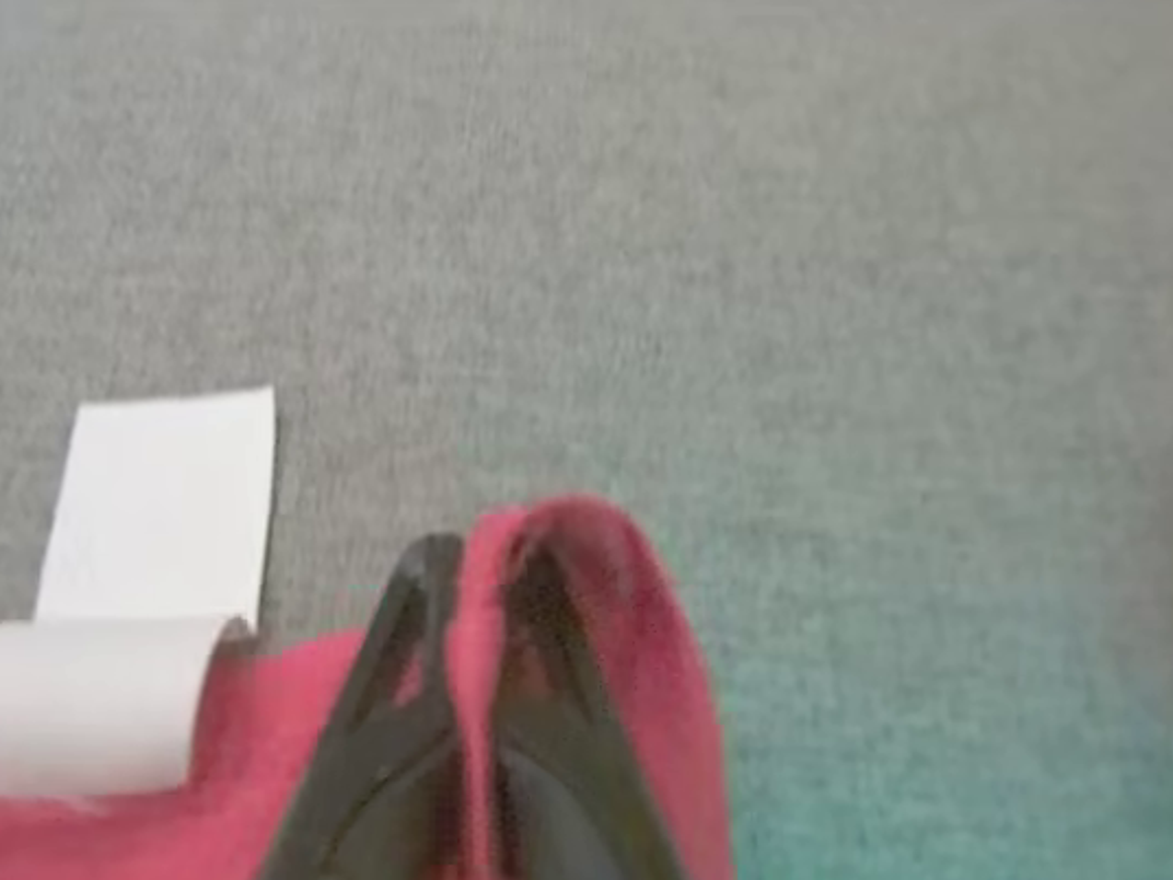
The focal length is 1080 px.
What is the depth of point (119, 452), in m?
0.131
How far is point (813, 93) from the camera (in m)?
0.168
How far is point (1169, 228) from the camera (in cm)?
14.8
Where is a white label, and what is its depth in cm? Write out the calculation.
Position in the image: (152, 502)
Edges: (57, 501), (271, 503)
Size in pixels = √((271 − 57)² + (503 − 501)²) = 214 px
Physical size ≈ 2.6 cm
Distance from the camera = focal length × physical size / size in pixels = 1080 × 2.6 / 214 = 13.1 cm
